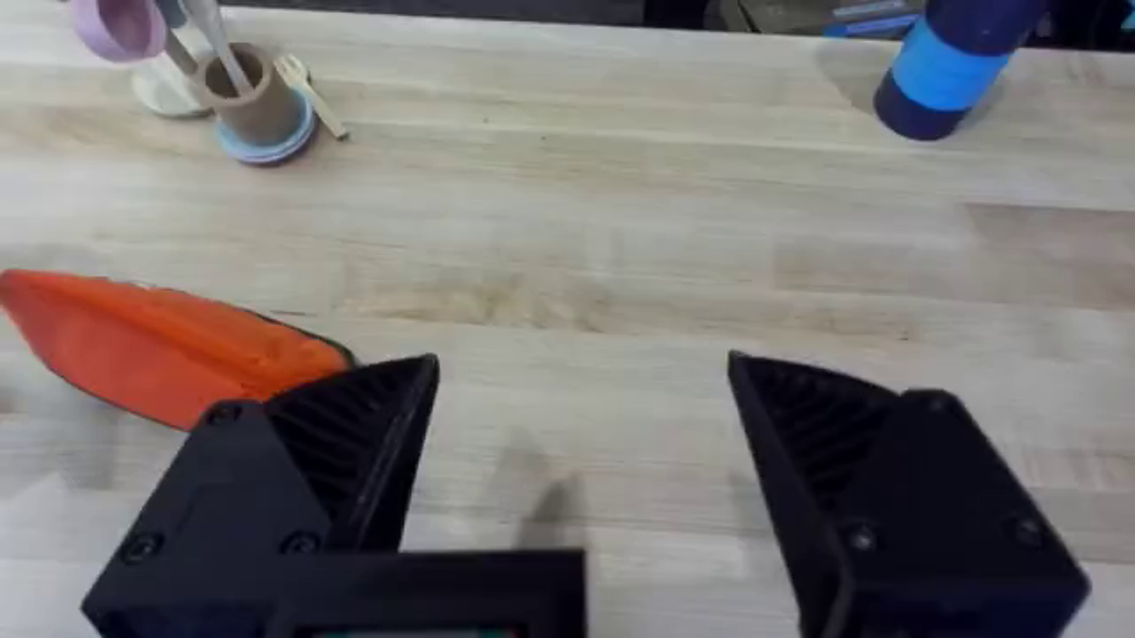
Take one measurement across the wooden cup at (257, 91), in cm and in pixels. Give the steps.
True size ≈ 5.6 cm
Edges: (220, 117), (280, 76)
Size in pixels = √((280 − 220)² + (117 − 76)²) = 73 px
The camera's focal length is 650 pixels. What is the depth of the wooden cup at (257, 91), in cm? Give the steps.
Depth = focal length × true size ÷ size in pixels = 650 × 5.6 ÷ 73 = 49.9 cm
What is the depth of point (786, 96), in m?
0.578
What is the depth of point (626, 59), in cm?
59.6
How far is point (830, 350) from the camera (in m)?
0.476
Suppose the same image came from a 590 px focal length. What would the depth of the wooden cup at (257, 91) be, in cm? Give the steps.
Depth = focal length × true size ÷ size in pixels = 590 × 5.6 ÷ 73 = 45.3 cm
